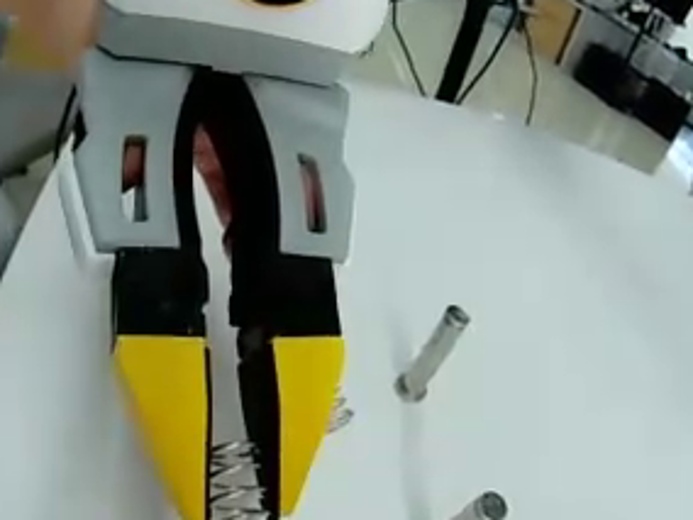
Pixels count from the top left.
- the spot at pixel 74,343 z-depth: 217 mm.
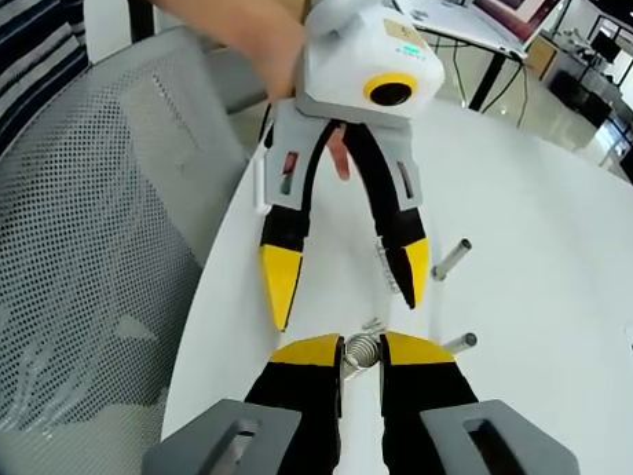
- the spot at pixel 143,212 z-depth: 207 mm.
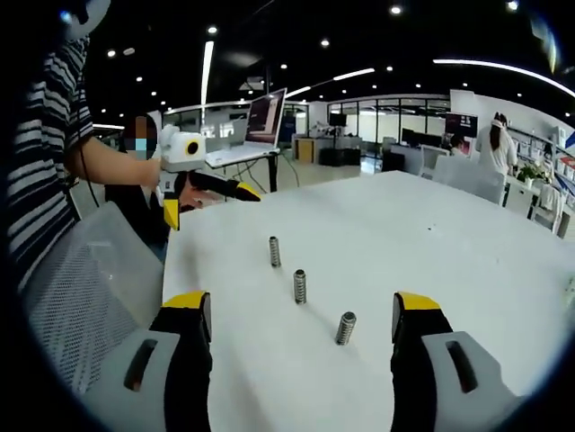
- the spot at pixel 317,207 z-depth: 565 mm.
